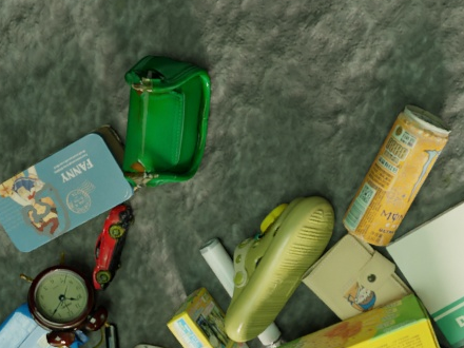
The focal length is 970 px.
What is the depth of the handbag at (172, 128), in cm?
103.6
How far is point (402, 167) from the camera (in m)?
1.010
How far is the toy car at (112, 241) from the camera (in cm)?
114.4
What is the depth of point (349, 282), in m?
1.083
